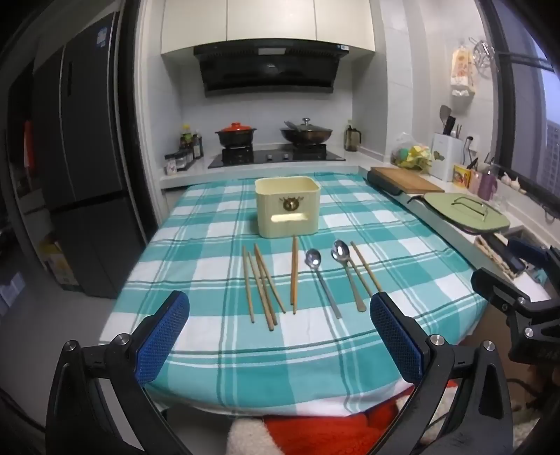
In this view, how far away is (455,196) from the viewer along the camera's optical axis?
2.080ft

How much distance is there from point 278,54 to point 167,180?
100.0 cm

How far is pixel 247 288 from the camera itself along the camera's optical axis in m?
0.408

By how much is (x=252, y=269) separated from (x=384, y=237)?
36.8 centimetres

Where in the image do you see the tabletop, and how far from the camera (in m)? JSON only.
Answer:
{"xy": [402, 224], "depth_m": 0.608}

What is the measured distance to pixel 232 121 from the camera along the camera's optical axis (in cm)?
137.6

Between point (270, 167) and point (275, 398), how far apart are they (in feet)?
3.155

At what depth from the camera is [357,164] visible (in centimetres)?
106.3

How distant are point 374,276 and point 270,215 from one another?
0.937ft

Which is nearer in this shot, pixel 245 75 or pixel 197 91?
pixel 245 75

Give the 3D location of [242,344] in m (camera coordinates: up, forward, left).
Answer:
(-0.174, 0.299, 0.055)

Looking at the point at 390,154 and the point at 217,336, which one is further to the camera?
the point at 390,154

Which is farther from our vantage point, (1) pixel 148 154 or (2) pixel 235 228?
(1) pixel 148 154

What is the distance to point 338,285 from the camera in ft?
1.348

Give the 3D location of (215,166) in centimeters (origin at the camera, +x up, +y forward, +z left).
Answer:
(35.1, 108.4, 33.2)

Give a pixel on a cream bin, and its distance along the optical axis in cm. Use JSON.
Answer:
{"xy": [287, 207], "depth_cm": 52.5}

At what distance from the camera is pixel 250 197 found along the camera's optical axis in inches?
32.55

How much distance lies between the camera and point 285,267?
0.464m

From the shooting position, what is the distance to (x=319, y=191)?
0.526 m
